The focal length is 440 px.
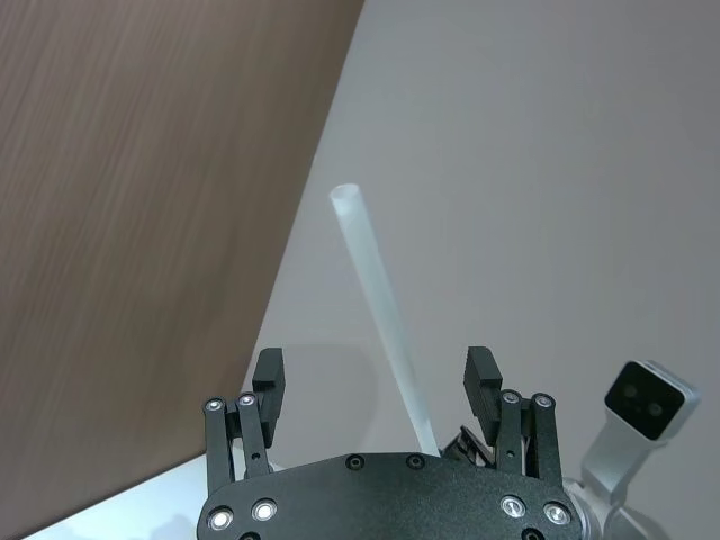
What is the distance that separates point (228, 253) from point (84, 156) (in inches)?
11.74

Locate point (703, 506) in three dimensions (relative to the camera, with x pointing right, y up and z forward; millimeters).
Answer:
(482, -328, 614)

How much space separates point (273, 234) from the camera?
2.668ft

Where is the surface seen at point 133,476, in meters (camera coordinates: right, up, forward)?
(-0.317, -0.287, 0.616)

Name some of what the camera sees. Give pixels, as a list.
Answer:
- straw (383, 316)

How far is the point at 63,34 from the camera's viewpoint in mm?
362

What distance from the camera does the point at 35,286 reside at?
1.302ft

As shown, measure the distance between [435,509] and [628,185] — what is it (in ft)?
2.353

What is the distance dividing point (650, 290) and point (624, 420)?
0.447 m

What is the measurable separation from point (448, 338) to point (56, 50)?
25.23 inches

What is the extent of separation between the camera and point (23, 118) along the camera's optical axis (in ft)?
1.144

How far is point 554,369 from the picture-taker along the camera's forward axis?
697 mm

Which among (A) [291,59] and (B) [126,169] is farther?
(A) [291,59]

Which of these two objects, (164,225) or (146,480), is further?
(146,480)

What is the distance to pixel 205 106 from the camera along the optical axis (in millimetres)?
545

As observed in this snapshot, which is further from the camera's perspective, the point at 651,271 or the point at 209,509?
the point at 651,271

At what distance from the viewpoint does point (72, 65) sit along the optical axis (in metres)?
0.375

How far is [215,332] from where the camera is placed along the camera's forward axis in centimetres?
72.0
